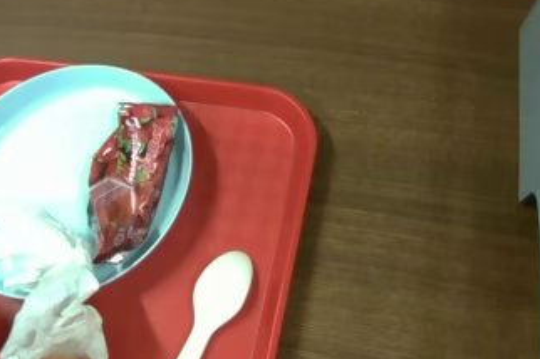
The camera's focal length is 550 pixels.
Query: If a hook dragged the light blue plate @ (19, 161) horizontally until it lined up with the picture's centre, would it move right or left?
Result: right
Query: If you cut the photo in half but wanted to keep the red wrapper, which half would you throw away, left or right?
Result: right
